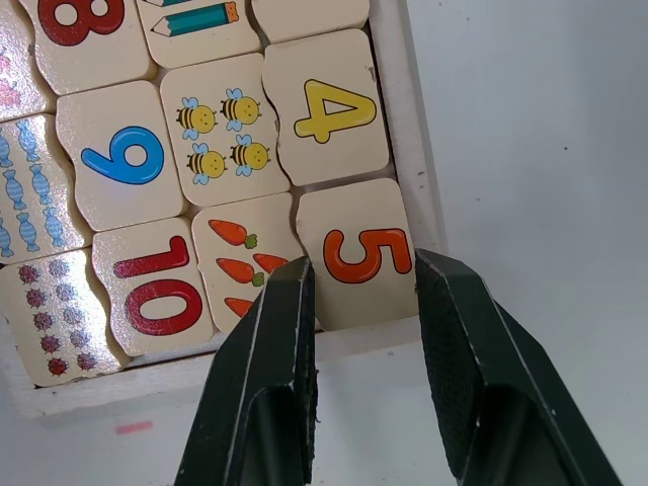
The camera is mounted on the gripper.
(1) How far off is pixel (188, 190) from whoever took this picture? Measure in centimetres.
Solution: 10.3 cm or so.
(2) Camera distance of pixel (70, 138)? Measure in centimetres.
Solution: About 10.0 cm.
(3) Pixel (65, 200) and pixel (580, 166): distance? Measure in centimetres.
Solution: approx 13.8 cm
(4) How far is pixel (504, 209) from where the picture was taken? Measure in centimetres.
Solution: Roughly 10.8 cm from the viewpoint.
(5) At what distance from the camera does pixel (580, 166) appear? Measure in centimetres.
Solution: Around 10.7 cm.
(6) What's the camera depth reading for pixel (116, 251)? Measure in centimetres.
Solution: Depth: 10.6 cm.
